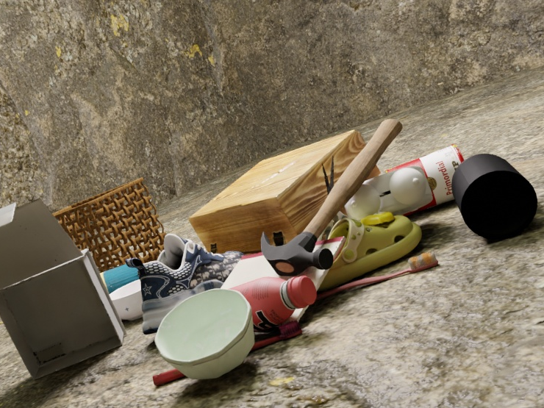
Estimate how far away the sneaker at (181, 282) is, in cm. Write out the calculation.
Edges: (142, 324), (243, 253)
Physical size across the view: about 19.5 cm
Size in the image = sqrt((243 - 142)^2 + (324 - 253)^2) = 123 px
Focal length: about 670 px
Distance = focal length * physical size / size in the image = 670 * 19.5 / 123 = 106.2 cm
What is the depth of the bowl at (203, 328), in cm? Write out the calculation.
Edges: (155, 333), (254, 333)
Physical size across the view: about 11.4 cm
Size in the image = 254 - 155 = 99 px
Distance = focal length * physical size / size in the image = 670 * 11.4 / 99 = 77.2 cm
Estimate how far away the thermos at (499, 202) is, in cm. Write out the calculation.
Edges: (492, 154), (492, 241)
Physical size across the view: about 11.8 cm
Size in the image = 241 - 154 = 87 px
Distance = focal length * physical size / size in the image = 670 * 11.8 / 87 = 90.9 cm
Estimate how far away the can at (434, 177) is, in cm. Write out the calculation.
Edges: (387, 172), (456, 145)
Physical size across the view: about 12.2 cm
Size in the image = sqrt((456 - 387)^2 + (172 - 145)^2) = 74 px
Distance = focal length * physical size / size in the image = 670 * 12.2 / 74 = 110.5 cm
